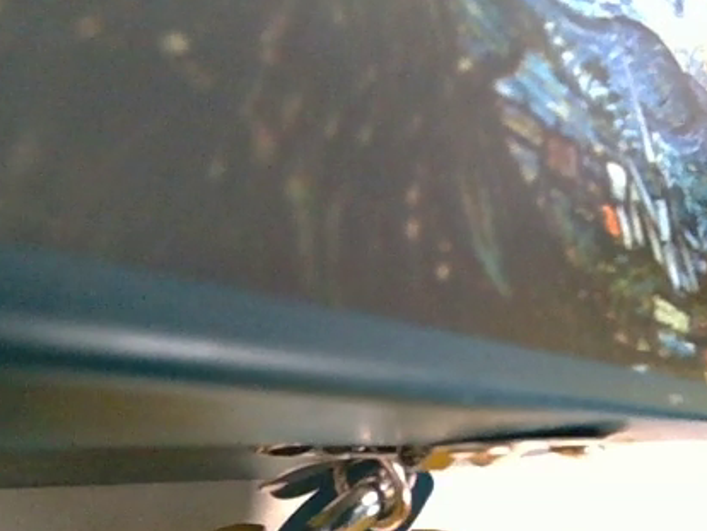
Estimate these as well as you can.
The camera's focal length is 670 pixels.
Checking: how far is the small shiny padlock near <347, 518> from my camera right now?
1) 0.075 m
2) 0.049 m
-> 1
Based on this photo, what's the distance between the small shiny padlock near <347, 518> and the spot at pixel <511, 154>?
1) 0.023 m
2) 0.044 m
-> 2
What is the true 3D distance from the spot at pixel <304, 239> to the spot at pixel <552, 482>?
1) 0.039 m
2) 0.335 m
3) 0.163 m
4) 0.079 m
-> 3
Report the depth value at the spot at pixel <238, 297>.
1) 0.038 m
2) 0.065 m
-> 1
